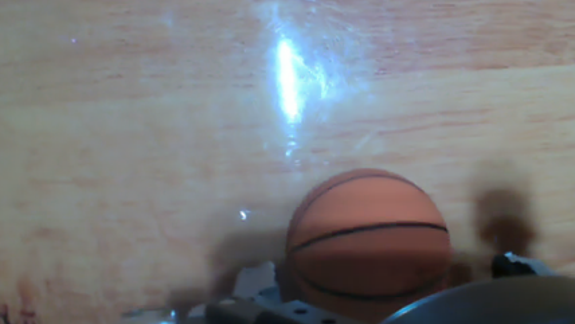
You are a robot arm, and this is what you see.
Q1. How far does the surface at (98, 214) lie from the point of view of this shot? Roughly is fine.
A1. 26 centimeters.

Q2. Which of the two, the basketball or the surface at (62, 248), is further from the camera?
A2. The surface at (62, 248).

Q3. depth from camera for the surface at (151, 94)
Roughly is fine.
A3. 27 centimeters.

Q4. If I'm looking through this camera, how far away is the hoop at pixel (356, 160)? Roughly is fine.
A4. Hoop not found.

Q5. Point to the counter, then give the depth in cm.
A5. (106, 49), 26 centimeters

